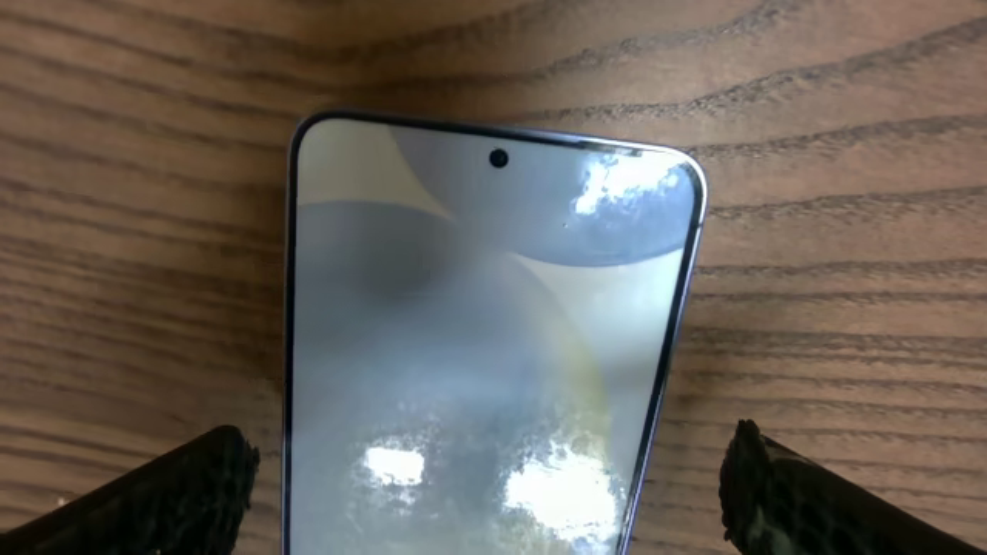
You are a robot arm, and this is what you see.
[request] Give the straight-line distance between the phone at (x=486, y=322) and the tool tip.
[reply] 28 mm
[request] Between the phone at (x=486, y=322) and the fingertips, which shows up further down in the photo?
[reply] the fingertips
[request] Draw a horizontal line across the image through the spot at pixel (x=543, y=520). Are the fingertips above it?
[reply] yes
